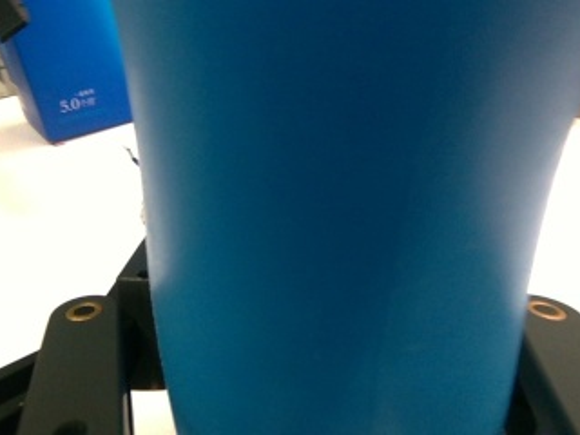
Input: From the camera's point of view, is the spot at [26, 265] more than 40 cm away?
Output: no
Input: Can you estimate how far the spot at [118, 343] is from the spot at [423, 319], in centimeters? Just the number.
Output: 5
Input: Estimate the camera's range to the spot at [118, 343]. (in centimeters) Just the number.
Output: 6
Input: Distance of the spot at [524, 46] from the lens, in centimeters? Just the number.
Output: 4
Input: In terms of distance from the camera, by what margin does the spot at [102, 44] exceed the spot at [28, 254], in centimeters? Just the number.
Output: 13
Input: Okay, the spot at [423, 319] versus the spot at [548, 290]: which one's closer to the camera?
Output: spot at [423, 319]
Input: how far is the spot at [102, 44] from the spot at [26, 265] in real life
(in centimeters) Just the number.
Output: 23
